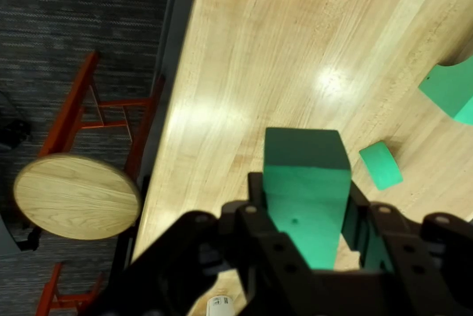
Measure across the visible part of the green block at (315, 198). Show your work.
Real span ~ 3.6 cm
Opposite edges: (266, 196), (347, 200)
Span in pixels = sqrt((347 - 266)**2 + (200 - 196)**2) = 81 px
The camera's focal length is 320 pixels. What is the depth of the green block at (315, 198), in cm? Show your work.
Distance = focal length * real span / span in pixels = 320 * 3.6 / 81 = 14.2 cm
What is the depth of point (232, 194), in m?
0.513
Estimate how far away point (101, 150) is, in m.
1.631
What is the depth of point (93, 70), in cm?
126.5
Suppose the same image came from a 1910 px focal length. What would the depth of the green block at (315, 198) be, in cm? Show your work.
Distance = focal length * real span / span in pixels = 1910 * 3.6 / 81 = 84.9 cm
